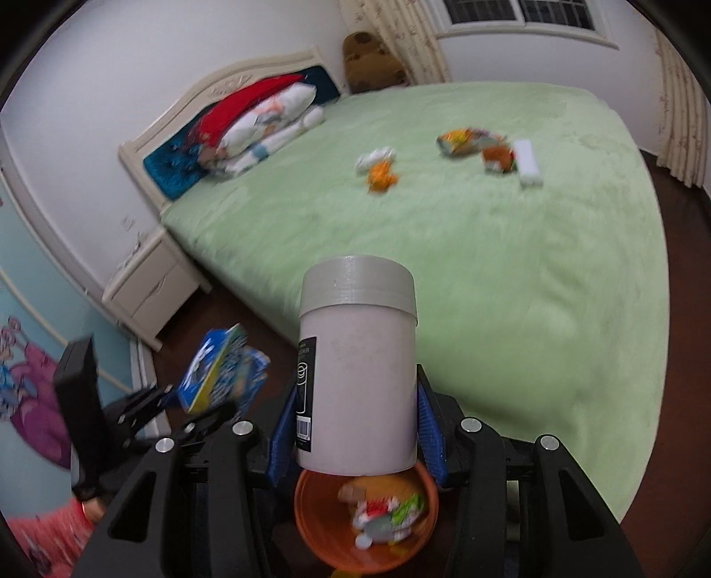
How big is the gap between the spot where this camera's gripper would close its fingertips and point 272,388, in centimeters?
88.6

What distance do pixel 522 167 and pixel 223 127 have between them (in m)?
1.280

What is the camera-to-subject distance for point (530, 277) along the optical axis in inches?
8.64

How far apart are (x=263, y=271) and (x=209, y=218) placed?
0.551 m

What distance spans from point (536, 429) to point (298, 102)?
1.612m

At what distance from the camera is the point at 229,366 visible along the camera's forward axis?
214 mm

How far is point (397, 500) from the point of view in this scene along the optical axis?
0.451 metres

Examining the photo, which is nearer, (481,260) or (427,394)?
(427,394)

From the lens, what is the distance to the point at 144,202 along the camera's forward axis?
1.258 meters

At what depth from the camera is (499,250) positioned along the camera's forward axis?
0.250 m

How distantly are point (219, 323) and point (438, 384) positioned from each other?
51.68 inches

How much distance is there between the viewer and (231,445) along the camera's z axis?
0.062 meters

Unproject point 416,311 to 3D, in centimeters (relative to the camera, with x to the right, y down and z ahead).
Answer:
(2.1, 0.1, 10.0)

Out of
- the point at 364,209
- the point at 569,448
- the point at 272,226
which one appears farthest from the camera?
the point at 272,226

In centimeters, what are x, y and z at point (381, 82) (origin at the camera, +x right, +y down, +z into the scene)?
(19.2, -194.6, 174.3)

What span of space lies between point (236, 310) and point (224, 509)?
1375mm

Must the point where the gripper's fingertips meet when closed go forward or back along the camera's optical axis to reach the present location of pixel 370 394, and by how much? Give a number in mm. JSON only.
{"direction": "back", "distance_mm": 49}

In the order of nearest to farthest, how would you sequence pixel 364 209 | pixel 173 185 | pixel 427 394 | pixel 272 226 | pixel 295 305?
pixel 427 394 < pixel 295 305 < pixel 364 209 < pixel 272 226 < pixel 173 185

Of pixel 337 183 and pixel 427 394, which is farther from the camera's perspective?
pixel 337 183

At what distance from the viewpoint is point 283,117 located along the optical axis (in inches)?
44.67

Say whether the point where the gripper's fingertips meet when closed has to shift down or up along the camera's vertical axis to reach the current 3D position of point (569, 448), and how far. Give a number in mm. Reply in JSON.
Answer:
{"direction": "down", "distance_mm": 74}

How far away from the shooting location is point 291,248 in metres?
0.408

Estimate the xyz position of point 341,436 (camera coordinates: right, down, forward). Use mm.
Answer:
(-5, 38, 76)

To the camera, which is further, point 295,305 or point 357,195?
point 357,195

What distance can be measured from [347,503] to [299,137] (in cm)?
156.1

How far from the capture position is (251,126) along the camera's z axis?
3.410ft

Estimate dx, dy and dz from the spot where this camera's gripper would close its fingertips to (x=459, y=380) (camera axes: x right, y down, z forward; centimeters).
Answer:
(7.9, 2.1, 7.4)
